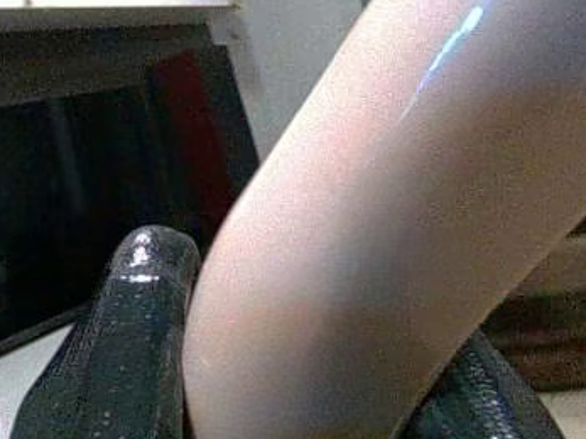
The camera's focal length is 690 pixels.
Prompt: I'm checking: the spot at pixel 139,338 further than 200 mm from the camera? Yes or no?
Response: no

Prompt: What distance separates the spot at pixel 455,380 from the camera (mm)?
Response: 65 mm

Prompt: How far is the spot at pixel 311,281 from where the picture was taken (mm)?
Response: 58 mm

Prompt: i need the depth for the spot at pixel 456,429
Give it in mm.
Response: 61 mm

Prompt: Distance of the spot at pixel 465,377 from the lens (mm)?
Response: 65 mm

Prompt: What's the range from the camera to the spot at pixel 304,267 (mm)?
Response: 59 mm

Prompt: Estimate the camera's range to the spot at pixel 318,135. Give it in mm.
Response: 61 mm

